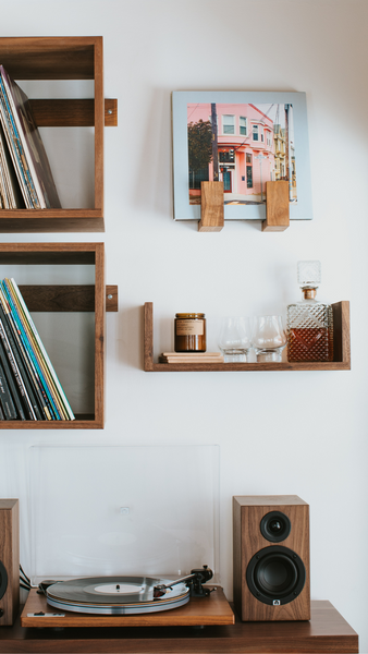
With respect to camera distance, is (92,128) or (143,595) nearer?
(143,595)

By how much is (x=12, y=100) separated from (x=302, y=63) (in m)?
0.89

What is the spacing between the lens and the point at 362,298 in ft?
5.30

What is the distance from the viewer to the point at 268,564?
1386mm

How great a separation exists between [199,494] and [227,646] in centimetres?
40

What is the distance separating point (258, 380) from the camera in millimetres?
1590

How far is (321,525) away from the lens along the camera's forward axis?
157 cm

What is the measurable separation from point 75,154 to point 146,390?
2.42ft

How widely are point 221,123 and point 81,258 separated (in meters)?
0.60

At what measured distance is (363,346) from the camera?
161 centimetres

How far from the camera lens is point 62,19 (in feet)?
5.21

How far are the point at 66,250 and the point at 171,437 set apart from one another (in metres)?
0.63

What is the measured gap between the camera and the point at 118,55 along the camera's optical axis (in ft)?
5.24

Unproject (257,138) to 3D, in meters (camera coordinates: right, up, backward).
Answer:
(0.22, 0.57, -1.59)

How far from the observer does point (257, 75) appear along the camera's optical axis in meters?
1.62

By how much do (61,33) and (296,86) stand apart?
2.41 ft

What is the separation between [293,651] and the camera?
1.26 m

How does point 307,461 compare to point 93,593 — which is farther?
point 307,461

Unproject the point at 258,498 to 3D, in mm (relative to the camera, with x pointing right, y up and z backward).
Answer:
(211, -485, -1480)

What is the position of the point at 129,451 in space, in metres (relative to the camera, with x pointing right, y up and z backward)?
(-0.16, -0.37, -1.54)

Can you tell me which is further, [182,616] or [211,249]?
[211,249]
